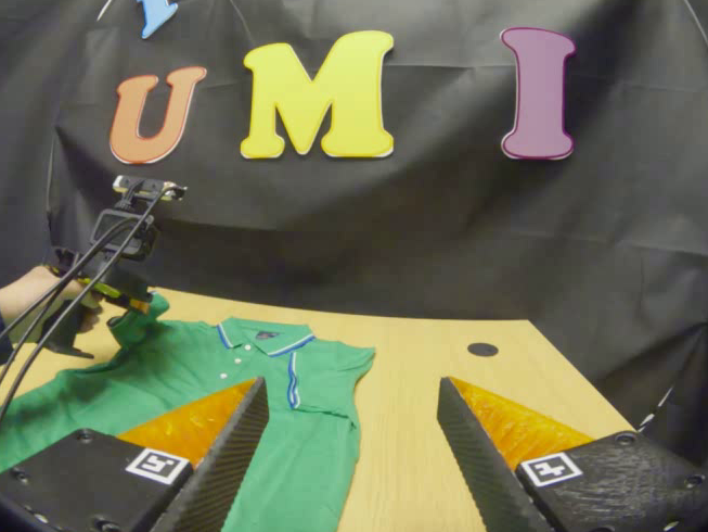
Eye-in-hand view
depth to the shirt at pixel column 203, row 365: 452 mm
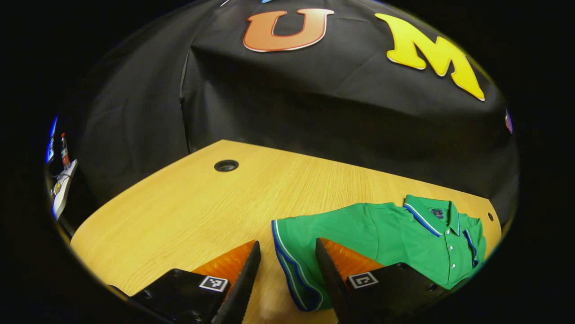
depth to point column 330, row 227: 157 mm
